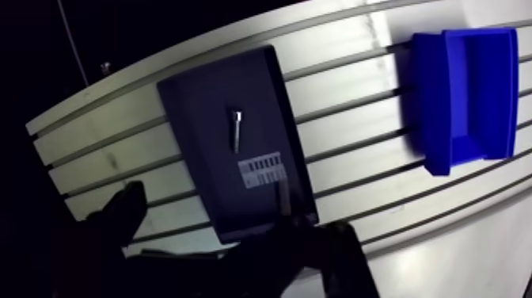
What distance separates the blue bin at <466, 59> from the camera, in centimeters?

29.8 cm

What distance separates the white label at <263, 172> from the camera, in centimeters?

35.3 cm

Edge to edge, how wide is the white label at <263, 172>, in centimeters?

3.5 cm

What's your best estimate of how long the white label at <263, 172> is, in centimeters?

5.0 cm

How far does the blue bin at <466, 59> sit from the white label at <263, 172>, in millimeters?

291 mm

